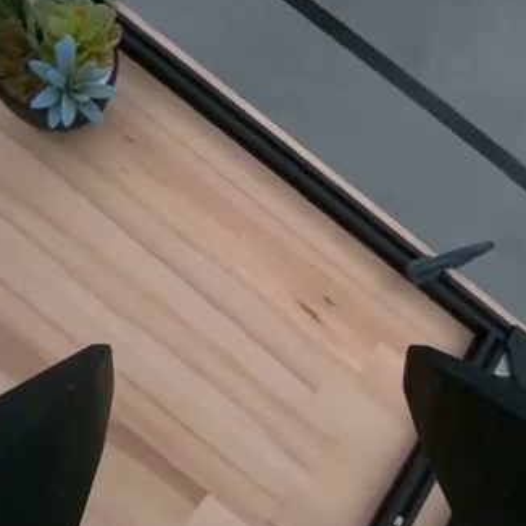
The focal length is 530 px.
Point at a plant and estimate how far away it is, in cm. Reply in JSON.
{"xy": [78, 86], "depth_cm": 37.1}
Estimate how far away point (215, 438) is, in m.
0.404
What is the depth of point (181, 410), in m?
0.405
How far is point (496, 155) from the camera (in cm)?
160.3
